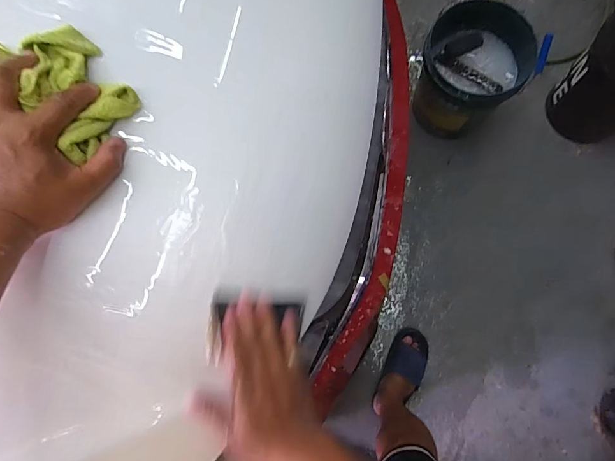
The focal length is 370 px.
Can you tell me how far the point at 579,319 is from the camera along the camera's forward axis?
1193 millimetres

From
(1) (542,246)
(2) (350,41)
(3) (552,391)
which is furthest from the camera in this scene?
(1) (542,246)

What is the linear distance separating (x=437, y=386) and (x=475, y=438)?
194 mm

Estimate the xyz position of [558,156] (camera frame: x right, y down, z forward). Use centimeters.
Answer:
(94.8, -27.5, 136.6)

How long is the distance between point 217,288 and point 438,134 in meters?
1.21

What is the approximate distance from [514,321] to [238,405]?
3.765 ft

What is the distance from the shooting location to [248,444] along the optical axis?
380 mm

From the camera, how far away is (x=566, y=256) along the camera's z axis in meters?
1.27

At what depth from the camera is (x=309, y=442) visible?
0.38m

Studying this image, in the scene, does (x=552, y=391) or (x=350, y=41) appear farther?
(x=552, y=391)

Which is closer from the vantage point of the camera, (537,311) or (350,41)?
(350,41)

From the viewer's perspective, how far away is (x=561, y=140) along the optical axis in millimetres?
1370

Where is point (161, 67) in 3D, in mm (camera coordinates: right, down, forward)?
(-172, -193, 458)

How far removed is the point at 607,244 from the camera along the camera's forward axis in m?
1.25

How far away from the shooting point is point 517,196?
1.35 m

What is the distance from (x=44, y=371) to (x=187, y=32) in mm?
414

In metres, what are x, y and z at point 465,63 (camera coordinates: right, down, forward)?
(0.522, -0.545, 1.216)

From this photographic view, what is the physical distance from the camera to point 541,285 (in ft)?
4.08

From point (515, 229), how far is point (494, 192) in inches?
6.17

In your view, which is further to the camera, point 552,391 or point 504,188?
point 504,188

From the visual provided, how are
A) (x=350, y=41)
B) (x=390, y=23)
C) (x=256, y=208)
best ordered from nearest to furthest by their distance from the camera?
1. (x=256, y=208)
2. (x=350, y=41)
3. (x=390, y=23)

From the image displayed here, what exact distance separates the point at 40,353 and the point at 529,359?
131.3cm

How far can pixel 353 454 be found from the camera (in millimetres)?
1049
